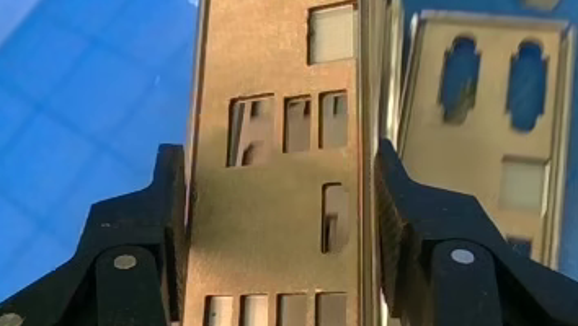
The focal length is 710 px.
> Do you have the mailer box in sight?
no
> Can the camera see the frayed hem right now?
no
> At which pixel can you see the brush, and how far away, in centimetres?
I don't see any brush in this image.
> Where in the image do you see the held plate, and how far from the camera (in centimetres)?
[278, 155], 16.1 centimeters
